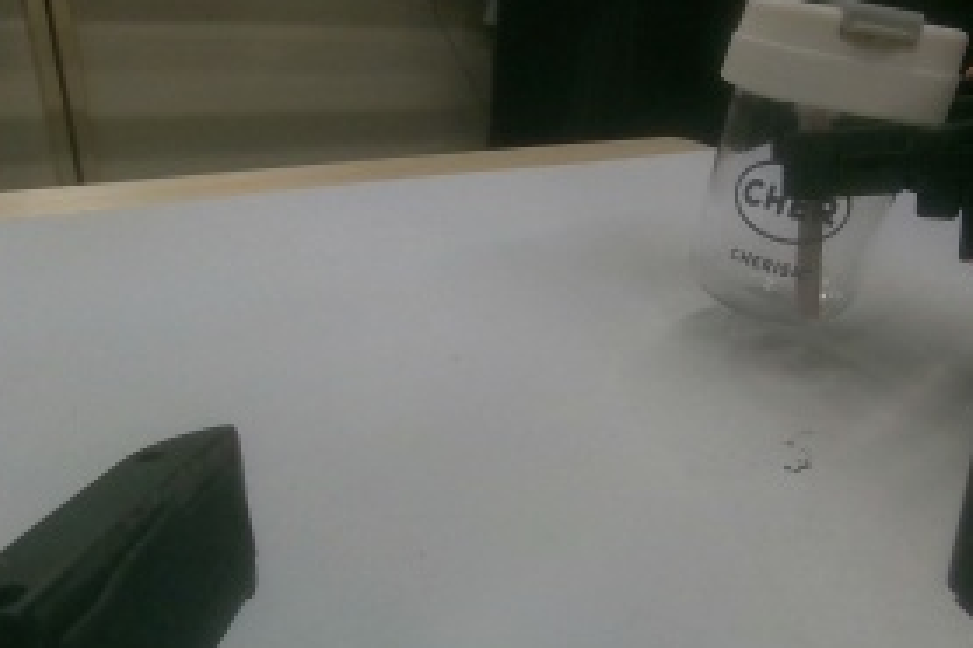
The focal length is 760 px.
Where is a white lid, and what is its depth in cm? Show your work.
Location: (841, 54)
Edge pixels: (734, 39), (955, 76)
Apparent size = √((955 − 734)² + (76 − 39)²) = 224 px
Physical size ≈ 7.6 cm
Depth = focal length × physical size ÷ apparent size = 760 × 7.6 ÷ 224 = 25.8 cm
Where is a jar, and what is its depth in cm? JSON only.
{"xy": [799, 232], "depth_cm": 29.4}
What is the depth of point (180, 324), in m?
0.29
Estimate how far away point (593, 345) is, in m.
0.32
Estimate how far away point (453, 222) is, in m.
0.42
